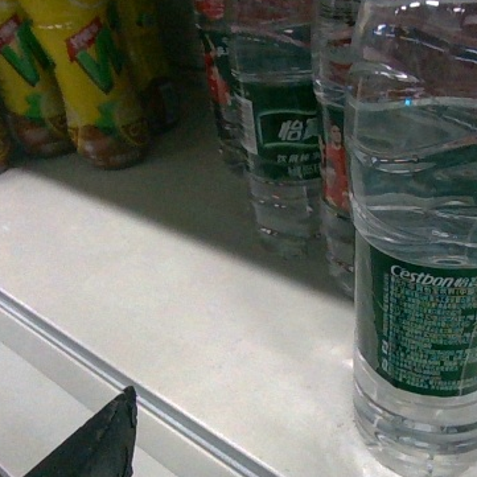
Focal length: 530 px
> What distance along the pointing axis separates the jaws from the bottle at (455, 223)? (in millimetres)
52
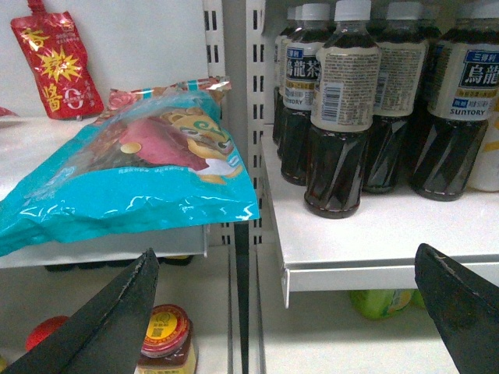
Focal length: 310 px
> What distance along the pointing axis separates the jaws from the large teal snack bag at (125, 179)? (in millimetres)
138
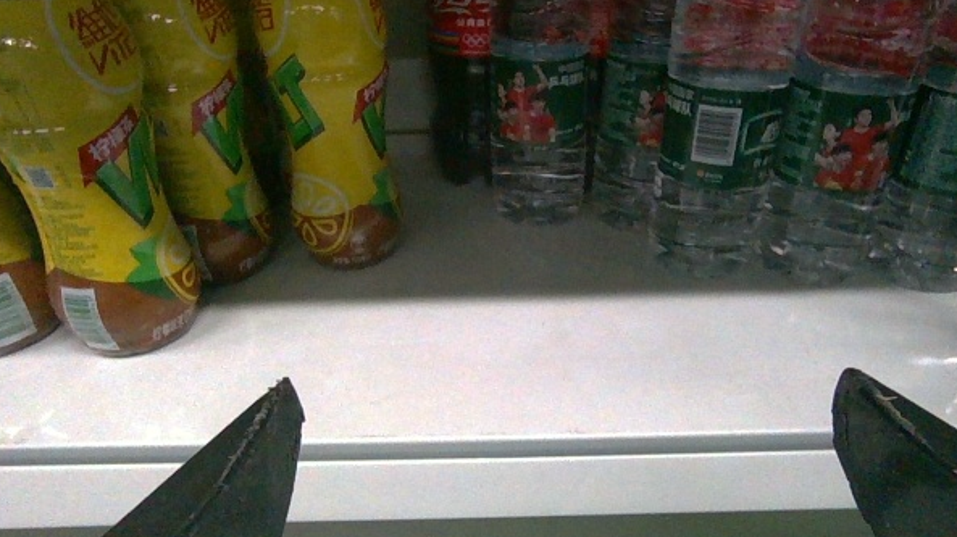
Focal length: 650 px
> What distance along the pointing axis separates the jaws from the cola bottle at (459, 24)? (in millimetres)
389
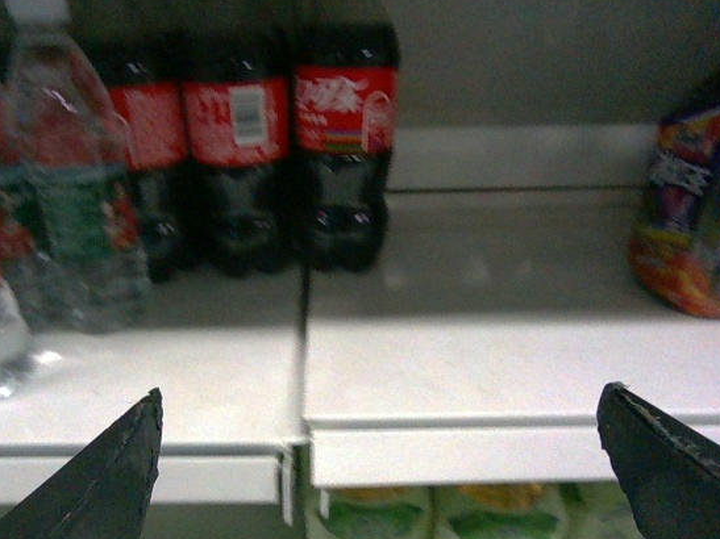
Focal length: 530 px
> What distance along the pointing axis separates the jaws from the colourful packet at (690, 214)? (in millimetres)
260
